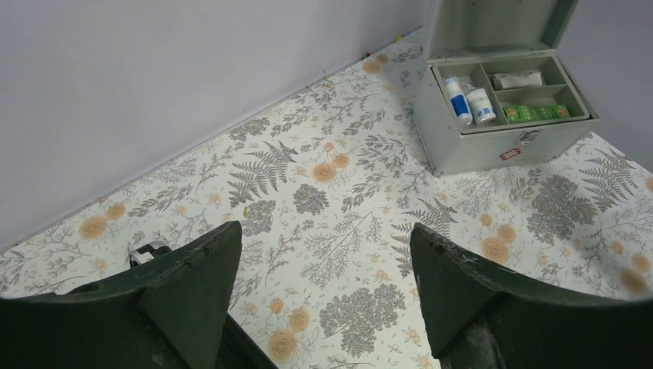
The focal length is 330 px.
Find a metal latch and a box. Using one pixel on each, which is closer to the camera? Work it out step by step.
Metal latch: pixel (527, 136), depth ≈ 51.9 cm
Box: pixel (488, 36), depth ≈ 59.3 cm
Comparison: 51.9 < 59.3
Answer: metal latch
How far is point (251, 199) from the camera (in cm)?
56.4
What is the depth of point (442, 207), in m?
0.57
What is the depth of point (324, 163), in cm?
60.5
